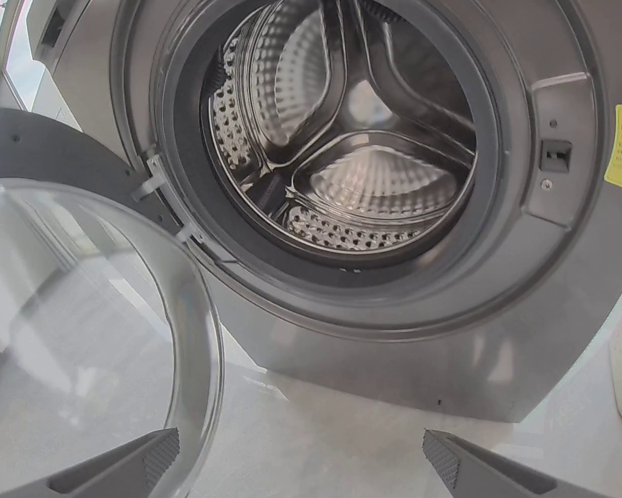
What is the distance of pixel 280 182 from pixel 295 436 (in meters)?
0.523

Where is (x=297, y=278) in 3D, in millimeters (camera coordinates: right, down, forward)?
(-16, 36, 322)

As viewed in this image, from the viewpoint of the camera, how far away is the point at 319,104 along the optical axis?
449 millimetres

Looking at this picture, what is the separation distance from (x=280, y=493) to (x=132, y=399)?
23.65 inches

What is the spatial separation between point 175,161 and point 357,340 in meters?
0.315

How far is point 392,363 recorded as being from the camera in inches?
13.41

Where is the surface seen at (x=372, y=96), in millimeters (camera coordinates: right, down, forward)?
(101, -254, 409)

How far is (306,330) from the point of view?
1.222ft

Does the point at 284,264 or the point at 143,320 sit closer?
the point at 284,264

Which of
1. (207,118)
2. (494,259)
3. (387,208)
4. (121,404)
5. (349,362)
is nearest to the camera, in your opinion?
(494,259)

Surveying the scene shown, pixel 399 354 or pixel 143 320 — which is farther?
pixel 143 320

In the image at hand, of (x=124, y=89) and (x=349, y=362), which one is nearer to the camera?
(x=124, y=89)

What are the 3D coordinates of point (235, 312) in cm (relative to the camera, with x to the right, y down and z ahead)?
(-13.3, 10.8, 43.4)

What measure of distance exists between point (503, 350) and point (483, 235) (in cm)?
15.3

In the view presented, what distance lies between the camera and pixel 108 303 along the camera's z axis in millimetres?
1230

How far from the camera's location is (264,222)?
36.9cm

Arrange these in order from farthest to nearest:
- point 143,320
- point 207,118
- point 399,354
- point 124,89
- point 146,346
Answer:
point 143,320
point 146,346
point 399,354
point 207,118
point 124,89

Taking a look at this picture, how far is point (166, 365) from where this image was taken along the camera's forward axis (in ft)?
2.360

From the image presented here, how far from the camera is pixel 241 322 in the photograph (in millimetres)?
450

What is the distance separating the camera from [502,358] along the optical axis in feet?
0.810

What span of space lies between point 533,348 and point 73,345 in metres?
1.805

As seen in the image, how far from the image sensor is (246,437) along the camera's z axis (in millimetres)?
460

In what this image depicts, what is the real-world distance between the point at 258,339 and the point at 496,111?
47.3 cm
